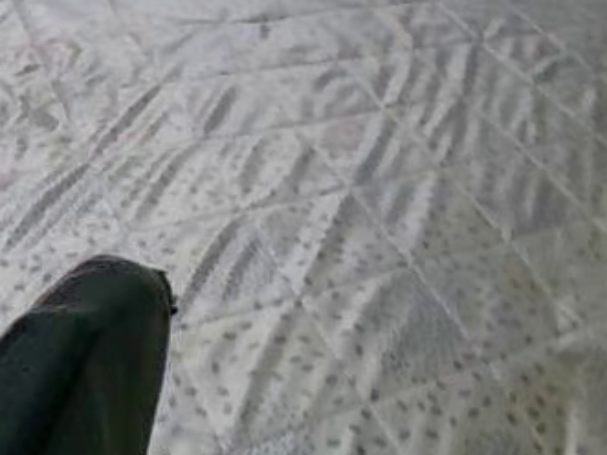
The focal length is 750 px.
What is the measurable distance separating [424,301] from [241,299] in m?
0.135

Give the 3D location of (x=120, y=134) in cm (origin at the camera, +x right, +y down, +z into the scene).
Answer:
(-15.7, -8.0, 65.9)

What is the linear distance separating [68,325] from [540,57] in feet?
2.736

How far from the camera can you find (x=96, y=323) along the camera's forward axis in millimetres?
78

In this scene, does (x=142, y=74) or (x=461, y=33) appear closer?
(x=142, y=74)

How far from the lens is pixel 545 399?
0.508 m

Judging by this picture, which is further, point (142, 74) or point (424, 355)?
point (142, 74)

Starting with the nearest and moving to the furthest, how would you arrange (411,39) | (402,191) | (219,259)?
(219,259), (402,191), (411,39)

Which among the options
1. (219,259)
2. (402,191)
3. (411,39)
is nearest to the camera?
(219,259)

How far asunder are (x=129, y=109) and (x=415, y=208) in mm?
272

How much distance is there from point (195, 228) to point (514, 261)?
0.837 ft

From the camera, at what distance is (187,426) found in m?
0.461

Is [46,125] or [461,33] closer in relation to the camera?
[46,125]

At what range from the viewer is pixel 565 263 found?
60.3 centimetres

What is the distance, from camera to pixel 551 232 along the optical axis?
62.8cm

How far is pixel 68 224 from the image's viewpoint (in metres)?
0.575

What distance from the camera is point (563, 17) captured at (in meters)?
0.906

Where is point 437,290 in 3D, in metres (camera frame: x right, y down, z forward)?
(0.102, 0.048, 0.564)

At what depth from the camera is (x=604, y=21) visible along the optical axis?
90.9 cm

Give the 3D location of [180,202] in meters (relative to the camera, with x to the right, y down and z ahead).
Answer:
(-0.097, -0.019, 0.605)

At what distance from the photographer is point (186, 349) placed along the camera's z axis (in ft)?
1.650

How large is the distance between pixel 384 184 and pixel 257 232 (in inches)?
4.98
